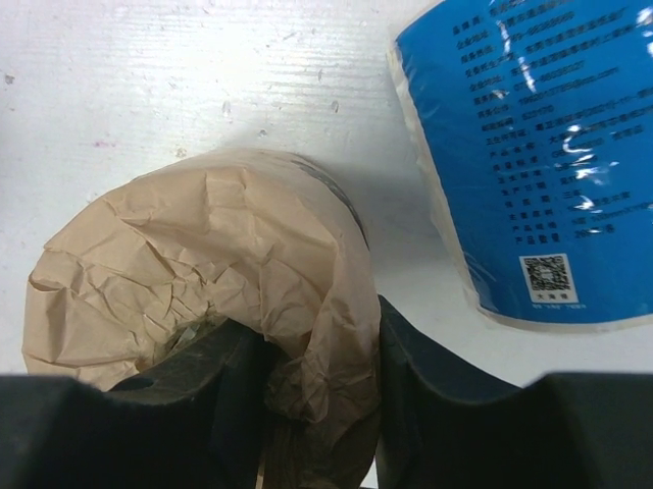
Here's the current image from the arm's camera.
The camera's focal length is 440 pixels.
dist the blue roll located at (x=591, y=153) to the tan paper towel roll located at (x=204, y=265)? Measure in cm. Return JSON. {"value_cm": 10.0}
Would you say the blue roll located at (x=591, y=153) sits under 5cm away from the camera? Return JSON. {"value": false}
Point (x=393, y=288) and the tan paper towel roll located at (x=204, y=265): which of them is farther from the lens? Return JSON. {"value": "point (x=393, y=288)"}
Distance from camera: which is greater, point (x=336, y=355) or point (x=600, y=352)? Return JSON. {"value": "point (x=600, y=352)"}
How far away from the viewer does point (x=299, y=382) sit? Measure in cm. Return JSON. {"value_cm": 10.7}
